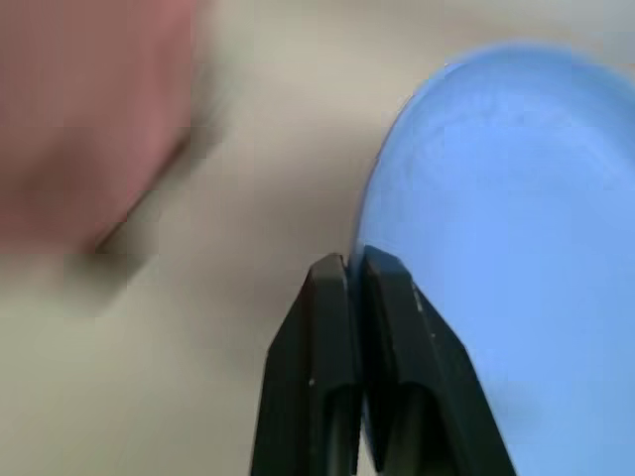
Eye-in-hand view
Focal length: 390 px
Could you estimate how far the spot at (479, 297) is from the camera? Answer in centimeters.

Depth: 12.4cm.

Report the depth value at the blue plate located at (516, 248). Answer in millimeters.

136mm from the camera.

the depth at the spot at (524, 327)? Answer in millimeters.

127mm.

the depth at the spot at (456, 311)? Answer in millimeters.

It's roughly 119mm from the lens.

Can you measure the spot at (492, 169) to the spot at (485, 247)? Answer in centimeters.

Looks like 2.9cm.

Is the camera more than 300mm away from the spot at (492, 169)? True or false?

False.

